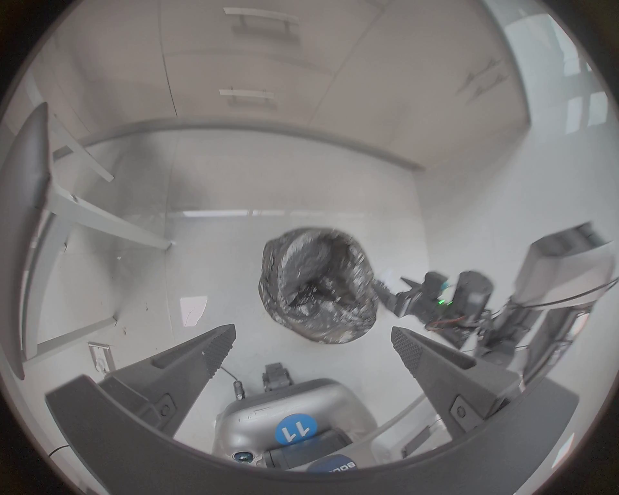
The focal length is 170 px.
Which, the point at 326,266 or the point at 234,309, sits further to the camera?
the point at 234,309

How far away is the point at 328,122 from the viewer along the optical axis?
0.51 metres

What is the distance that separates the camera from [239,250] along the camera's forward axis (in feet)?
1.67

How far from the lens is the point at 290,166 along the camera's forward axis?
2.005ft

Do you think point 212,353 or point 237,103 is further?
point 237,103

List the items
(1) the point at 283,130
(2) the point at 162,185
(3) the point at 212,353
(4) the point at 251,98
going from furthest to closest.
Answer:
(1) the point at 283,130 > (2) the point at 162,185 > (4) the point at 251,98 > (3) the point at 212,353

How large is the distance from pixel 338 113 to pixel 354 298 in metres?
0.58

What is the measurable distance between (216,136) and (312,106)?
14.54 inches

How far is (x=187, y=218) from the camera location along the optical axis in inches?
17.89

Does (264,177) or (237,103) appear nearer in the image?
(237,103)

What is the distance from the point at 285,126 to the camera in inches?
22.56

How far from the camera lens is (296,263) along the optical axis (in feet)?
1.03

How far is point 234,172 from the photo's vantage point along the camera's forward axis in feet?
1.73

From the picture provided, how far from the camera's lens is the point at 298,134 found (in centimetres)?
63.3

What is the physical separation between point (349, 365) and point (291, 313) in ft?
1.73

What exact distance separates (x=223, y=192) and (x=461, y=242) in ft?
3.71

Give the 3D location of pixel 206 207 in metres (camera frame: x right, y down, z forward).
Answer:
(-0.332, -0.128, 0.481)

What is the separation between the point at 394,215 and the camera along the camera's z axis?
0.81 meters

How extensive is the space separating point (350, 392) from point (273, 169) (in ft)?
2.55

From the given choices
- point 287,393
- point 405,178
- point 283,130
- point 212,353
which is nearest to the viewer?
point 212,353

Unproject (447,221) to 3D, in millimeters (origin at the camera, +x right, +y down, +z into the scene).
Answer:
(779, -143, 771)

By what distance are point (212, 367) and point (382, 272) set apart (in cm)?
76.7

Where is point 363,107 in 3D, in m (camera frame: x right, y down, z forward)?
(0.180, -0.466, 0.439)
